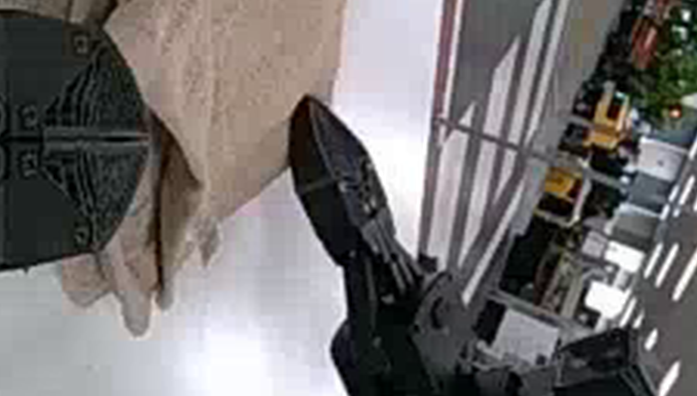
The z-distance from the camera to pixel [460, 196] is 16.2 feet.
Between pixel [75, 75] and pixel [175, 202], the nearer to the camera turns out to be pixel [75, 75].
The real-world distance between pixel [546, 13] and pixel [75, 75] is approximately 18.2 feet.
